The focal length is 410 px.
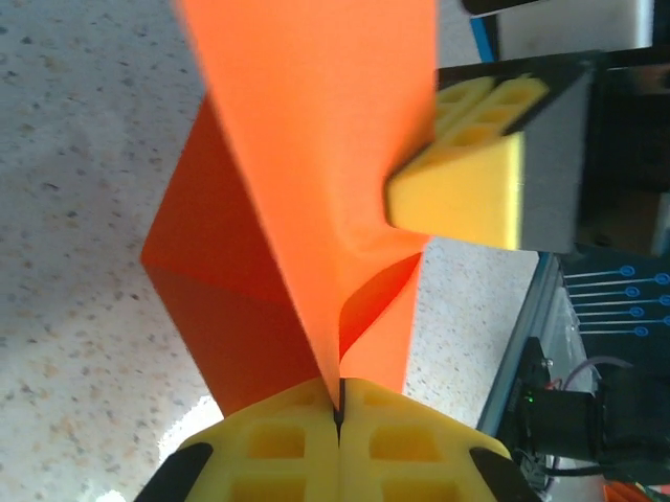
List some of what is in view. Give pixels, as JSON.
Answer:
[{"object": "paper", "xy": [315, 157]}]

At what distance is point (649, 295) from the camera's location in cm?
60.2

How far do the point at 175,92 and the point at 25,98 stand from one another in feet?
0.185

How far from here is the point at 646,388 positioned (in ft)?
1.122

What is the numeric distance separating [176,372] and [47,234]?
0.067m

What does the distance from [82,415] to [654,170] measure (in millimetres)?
204

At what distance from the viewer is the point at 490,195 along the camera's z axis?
114 mm

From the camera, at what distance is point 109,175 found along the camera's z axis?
0.148 meters

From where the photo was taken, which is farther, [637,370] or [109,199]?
[637,370]

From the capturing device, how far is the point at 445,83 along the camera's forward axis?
6.37 inches

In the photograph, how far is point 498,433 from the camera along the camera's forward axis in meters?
0.379

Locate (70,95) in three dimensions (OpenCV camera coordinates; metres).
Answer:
(-0.093, -0.055, 0.142)

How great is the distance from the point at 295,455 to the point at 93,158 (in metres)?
0.129

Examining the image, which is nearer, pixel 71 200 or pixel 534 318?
pixel 71 200

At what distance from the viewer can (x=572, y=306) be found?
665mm

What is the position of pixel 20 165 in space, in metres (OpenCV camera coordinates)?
(-0.100, -0.027, 0.128)

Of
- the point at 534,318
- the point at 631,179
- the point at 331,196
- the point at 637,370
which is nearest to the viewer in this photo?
the point at 331,196

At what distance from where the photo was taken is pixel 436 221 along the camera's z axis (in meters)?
0.120
